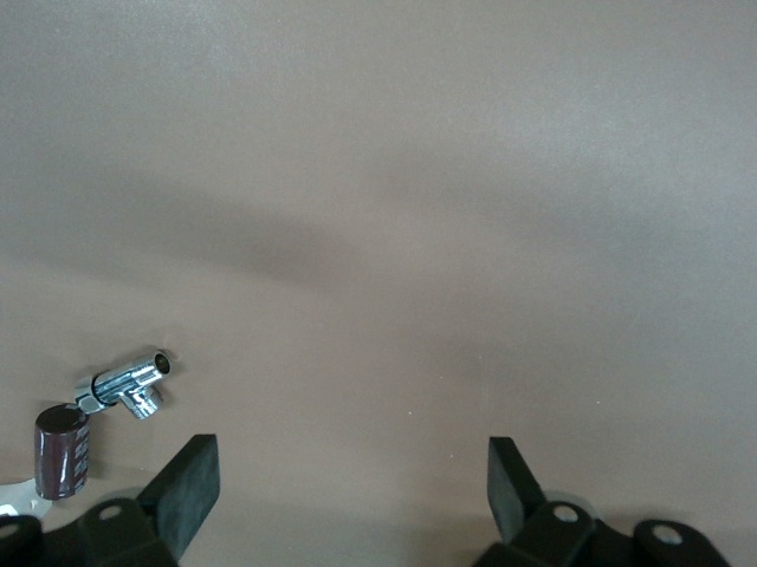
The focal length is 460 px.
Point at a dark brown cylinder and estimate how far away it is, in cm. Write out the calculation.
Position in the image: (62, 428)
Edges: (61, 404), (61, 497)
Apparent span = 497 − 404 = 93 px
Real span ≈ 6.4 cm
Depth = focal length × real span / apparent span = 460 × 6.4 / 93 = 31.7 cm
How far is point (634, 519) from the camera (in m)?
0.373
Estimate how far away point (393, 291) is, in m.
0.290
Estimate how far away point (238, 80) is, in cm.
24.2
